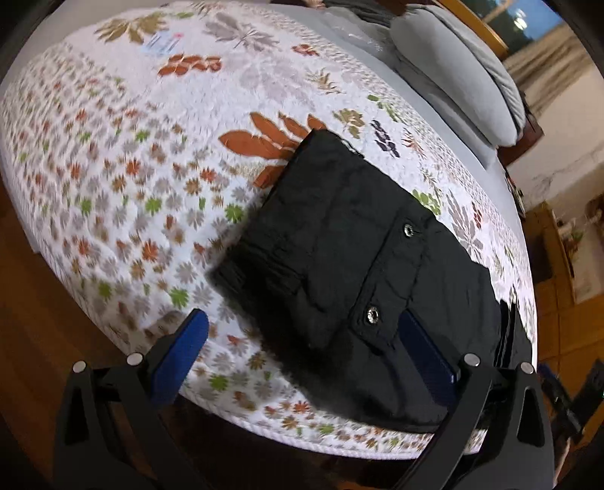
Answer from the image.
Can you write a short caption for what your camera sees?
A dark garment with shiny buttons is spread out in front of a robot's grippers.

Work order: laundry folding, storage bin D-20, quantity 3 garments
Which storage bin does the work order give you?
The work order gives storage bin D-20.

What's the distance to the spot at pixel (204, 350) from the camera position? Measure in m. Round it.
0.13 metres

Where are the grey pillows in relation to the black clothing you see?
The grey pillows are beyond the black clothing, towards the head of the bed.

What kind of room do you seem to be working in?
A bedroom

